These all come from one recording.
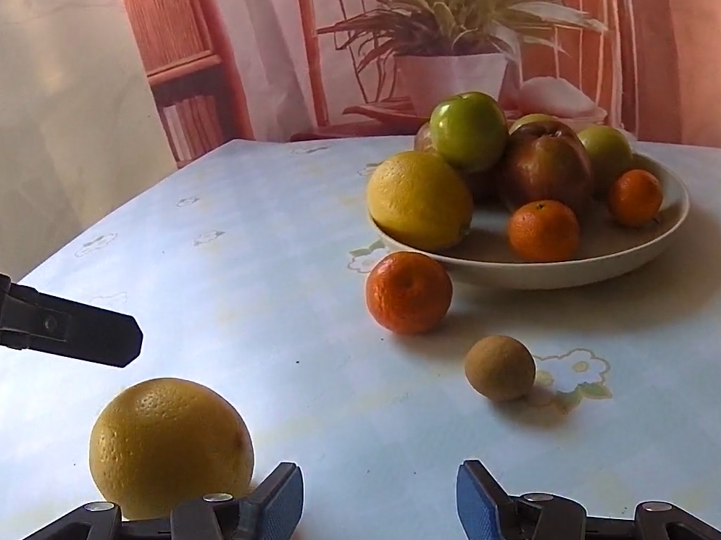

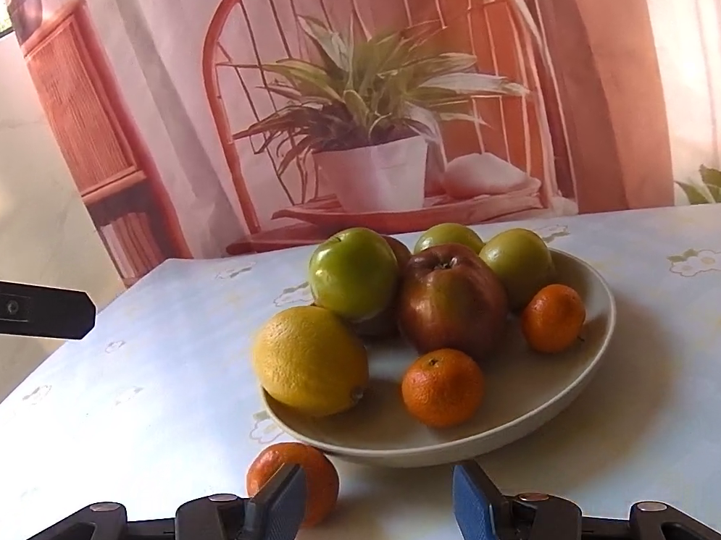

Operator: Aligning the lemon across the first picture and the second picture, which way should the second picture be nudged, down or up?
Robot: Up.
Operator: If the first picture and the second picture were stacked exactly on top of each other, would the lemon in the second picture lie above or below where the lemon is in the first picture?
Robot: Below.
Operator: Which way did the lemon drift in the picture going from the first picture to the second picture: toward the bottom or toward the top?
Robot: Toward the bottom.
